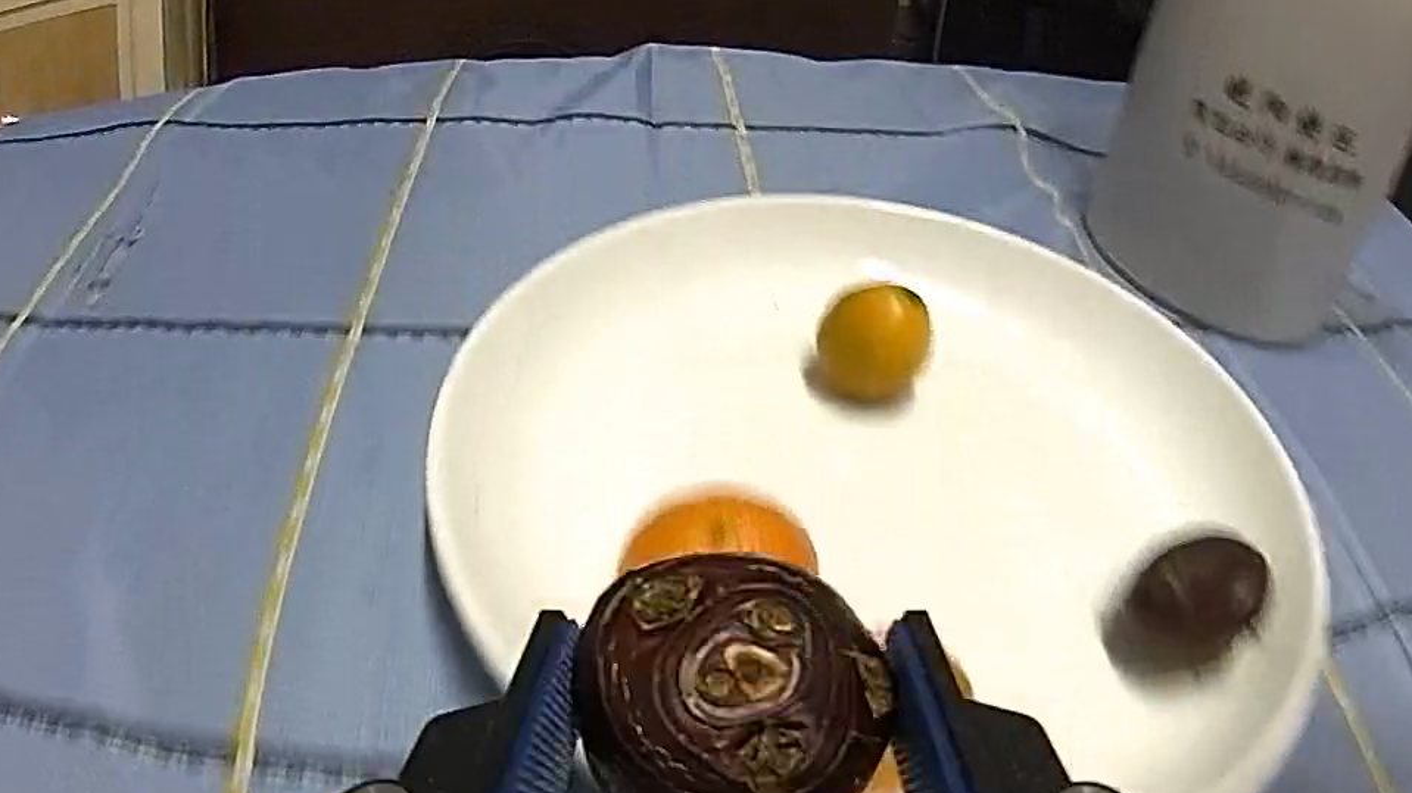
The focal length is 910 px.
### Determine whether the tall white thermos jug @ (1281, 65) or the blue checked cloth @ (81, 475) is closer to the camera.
Going with the blue checked cloth.

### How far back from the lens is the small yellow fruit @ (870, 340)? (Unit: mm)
I'd say 277 mm.

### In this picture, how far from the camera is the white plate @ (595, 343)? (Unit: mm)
That's 284 mm.

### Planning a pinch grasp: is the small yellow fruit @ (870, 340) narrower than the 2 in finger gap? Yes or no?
Yes

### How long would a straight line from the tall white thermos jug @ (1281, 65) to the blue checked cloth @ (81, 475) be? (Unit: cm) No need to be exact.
It comes to 46 cm.

